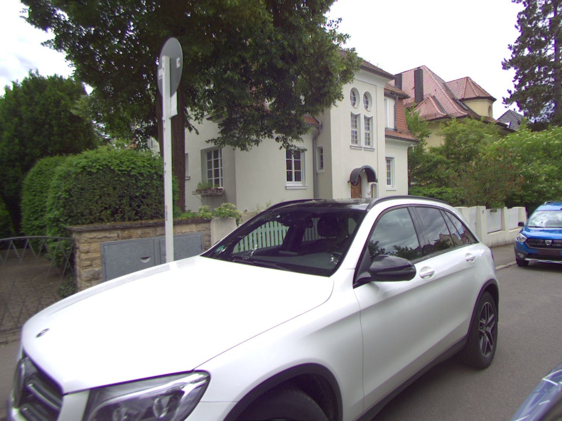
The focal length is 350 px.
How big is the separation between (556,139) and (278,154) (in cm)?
1478

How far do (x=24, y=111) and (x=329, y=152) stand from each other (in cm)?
1174

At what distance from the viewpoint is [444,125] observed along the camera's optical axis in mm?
26829

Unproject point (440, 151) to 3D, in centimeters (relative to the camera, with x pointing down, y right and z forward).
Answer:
(-399, 1126, 2478)

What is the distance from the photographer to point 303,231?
383 cm

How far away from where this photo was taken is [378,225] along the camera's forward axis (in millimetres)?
2474

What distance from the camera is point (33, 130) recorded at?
12602mm

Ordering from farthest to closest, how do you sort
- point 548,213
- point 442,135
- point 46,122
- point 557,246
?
point 442,135, point 46,122, point 548,213, point 557,246

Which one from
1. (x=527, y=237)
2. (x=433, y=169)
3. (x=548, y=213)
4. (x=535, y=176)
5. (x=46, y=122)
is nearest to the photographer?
(x=527, y=237)

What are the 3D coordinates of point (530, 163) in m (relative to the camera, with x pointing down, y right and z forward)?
(-2.47, 13.62, 19.28)

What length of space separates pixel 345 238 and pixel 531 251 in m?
7.56

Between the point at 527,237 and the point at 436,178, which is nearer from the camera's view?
the point at 527,237

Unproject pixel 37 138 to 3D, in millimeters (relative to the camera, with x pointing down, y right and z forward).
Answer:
(-2448, -8657, 12182)

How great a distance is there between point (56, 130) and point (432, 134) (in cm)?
2520

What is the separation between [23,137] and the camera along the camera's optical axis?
12.4 m

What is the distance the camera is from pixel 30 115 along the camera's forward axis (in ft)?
40.6

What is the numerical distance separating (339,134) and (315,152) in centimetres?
130

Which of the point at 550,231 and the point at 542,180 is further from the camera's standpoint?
the point at 542,180

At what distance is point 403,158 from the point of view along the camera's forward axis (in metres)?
21.2

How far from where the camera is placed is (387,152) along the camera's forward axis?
792 inches

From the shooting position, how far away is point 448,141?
2412 cm

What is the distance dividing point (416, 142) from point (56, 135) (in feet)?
69.7

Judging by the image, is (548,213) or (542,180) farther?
(542,180)
